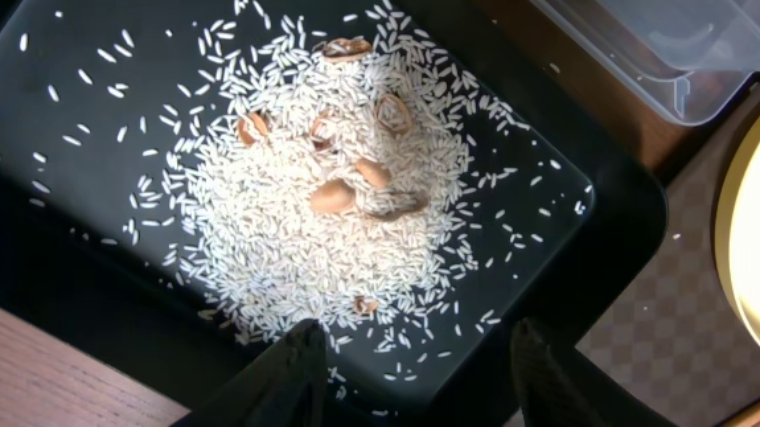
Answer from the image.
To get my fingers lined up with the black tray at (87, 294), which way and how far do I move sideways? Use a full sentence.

The lateral move that lines the hand up with the black tray at (87, 294) is 13.2 centimeters left.

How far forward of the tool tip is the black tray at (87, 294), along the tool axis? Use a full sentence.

To be level with the black tray at (87, 294), the gripper must still advance 6.4 centimeters.

